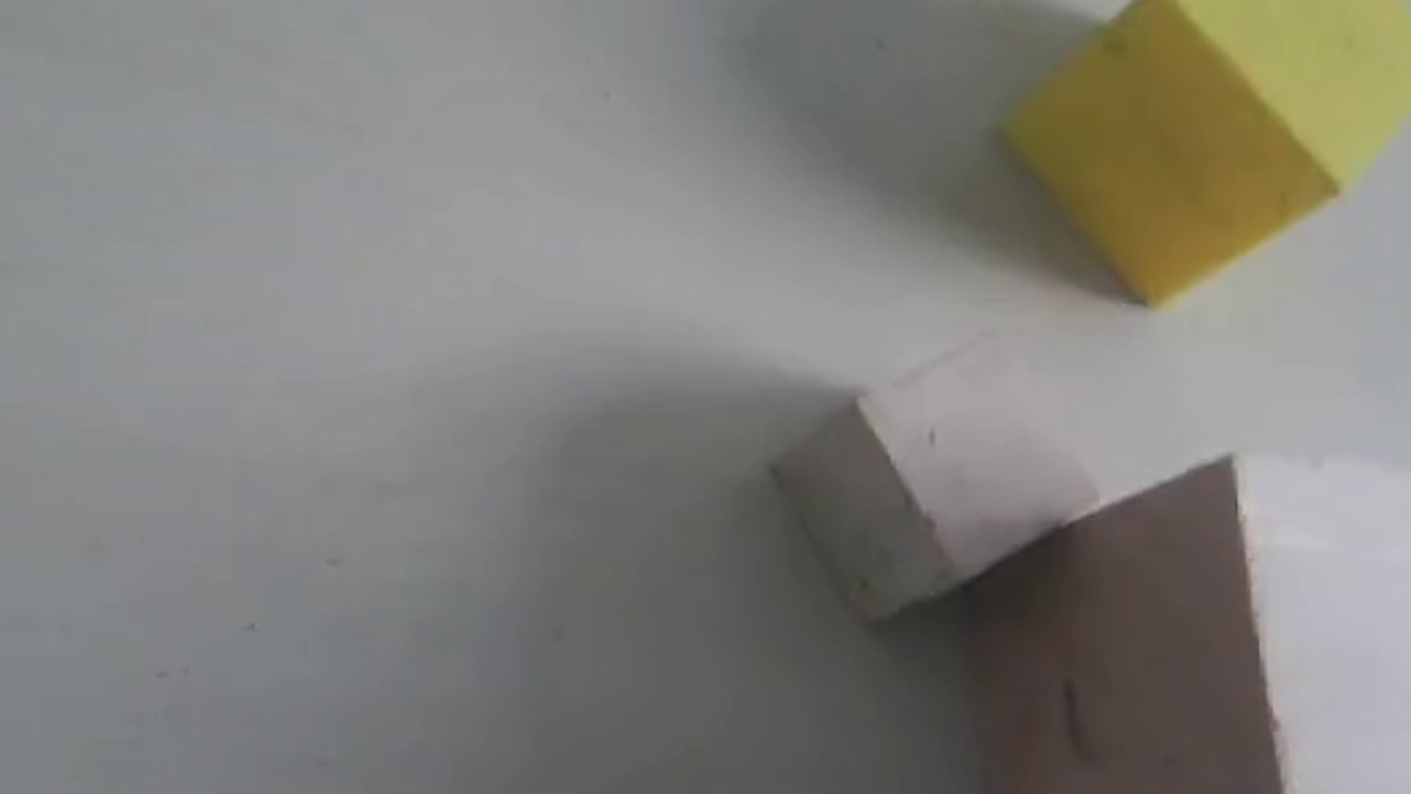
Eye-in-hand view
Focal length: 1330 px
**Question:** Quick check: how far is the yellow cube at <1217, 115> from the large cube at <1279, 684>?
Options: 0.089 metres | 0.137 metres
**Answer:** 0.137 metres

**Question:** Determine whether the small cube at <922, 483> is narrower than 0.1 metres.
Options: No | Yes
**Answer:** Yes

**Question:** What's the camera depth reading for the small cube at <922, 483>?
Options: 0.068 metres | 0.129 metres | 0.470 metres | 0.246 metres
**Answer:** 0.246 metres

